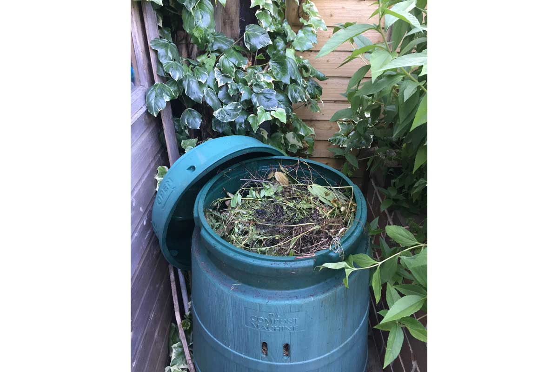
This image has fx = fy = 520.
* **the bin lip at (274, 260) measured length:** 50 centimetres
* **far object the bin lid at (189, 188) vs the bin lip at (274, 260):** The bin lid
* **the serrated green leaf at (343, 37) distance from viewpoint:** 122 centimetres
